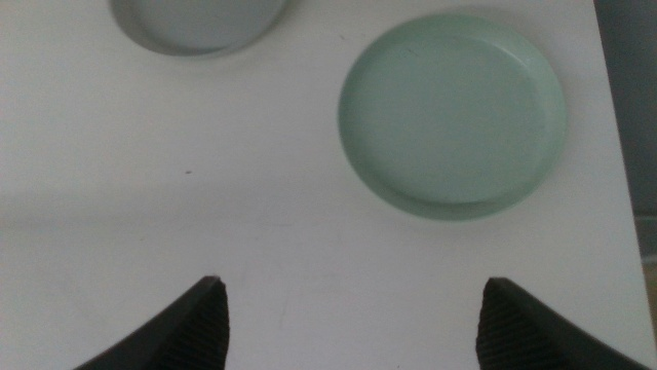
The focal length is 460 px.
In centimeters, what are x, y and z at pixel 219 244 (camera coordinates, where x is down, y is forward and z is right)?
(4.8, 39.3, -8.7)

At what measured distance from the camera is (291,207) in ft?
1.30

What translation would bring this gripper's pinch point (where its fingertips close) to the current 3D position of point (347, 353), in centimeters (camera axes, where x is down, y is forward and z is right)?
(9.5, 23.8, 1.2)

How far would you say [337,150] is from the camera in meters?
0.41

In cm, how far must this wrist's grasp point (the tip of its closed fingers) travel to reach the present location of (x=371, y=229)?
26.5

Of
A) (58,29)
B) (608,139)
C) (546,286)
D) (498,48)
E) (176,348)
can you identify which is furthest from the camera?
(58,29)

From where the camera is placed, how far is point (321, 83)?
0.43 meters

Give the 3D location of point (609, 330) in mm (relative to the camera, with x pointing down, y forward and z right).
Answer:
(104, 338, 209)

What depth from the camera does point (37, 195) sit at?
0.42 metres

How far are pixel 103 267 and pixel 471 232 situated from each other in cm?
31.0

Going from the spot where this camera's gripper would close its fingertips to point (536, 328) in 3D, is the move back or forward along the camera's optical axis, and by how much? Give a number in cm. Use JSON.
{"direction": "back", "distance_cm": 2.9}

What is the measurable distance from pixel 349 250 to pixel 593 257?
0.608 feet

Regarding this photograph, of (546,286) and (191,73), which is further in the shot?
(191,73)

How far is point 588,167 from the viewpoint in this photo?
37.4cm

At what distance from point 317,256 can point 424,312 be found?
0.309 feet

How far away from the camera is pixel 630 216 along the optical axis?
0.36m

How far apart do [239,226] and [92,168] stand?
0.15 meters

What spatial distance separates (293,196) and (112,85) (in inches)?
8.41

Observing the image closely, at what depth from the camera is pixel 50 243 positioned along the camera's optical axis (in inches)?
16.10

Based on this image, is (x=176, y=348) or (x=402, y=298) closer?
(x=176, y=348)

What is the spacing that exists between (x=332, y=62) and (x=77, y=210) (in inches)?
10.44

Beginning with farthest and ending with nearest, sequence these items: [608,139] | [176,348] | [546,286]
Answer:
[608,139]
[546,286]
[176,348]

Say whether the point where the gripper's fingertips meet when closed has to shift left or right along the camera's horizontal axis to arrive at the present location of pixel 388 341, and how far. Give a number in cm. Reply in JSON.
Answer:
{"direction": "right", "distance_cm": 4.4}

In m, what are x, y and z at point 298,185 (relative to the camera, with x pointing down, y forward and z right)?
(-0.002, 0.400, -0.020)

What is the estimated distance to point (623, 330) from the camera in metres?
0.34

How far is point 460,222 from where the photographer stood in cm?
36.9

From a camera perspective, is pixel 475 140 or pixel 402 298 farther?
pixel 475 140
